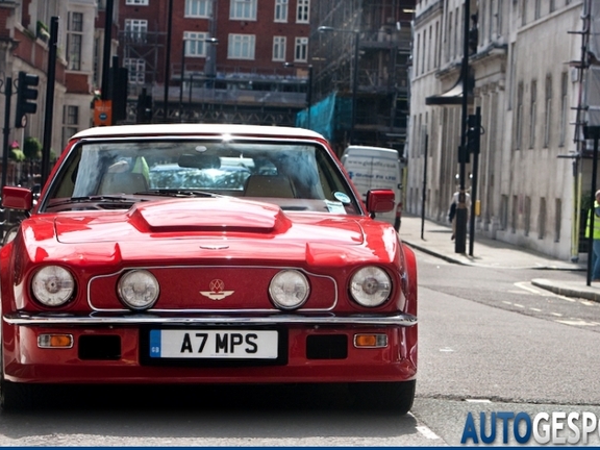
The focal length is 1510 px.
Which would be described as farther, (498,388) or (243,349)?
(498,388)

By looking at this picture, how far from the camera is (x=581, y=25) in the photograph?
36777 millimetres

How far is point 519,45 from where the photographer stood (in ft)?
149

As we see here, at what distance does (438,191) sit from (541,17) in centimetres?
1960

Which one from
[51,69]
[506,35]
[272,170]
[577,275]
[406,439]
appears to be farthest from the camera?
[506,35]

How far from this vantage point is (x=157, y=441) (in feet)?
22.0

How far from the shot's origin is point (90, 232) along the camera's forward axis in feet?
24.8

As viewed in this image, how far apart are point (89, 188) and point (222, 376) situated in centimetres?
204

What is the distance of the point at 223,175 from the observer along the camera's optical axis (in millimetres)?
8985

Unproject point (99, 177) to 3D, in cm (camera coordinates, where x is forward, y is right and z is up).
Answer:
(882, -117, 28)

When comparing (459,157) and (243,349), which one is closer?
(243,349)

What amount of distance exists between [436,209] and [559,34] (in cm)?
2250

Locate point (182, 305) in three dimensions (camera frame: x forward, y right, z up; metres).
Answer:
(7.11, -0.55, -0.38)

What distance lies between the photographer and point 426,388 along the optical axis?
917 centimetres

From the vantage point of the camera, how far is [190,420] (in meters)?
7.38

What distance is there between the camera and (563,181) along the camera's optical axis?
38.0m

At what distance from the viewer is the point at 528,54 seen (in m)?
43.8

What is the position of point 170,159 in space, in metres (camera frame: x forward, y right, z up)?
(8.90, -0.77, 0.38)

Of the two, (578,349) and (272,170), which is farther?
(578,349)

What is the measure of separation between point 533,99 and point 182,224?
36.5 m

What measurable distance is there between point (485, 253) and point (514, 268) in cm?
491

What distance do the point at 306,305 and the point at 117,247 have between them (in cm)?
96

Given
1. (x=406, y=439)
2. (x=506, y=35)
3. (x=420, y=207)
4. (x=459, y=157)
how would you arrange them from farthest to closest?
(x=420, y=207)
(x=506, y=35)
(x=459, y=157)
(x=406, y=439)
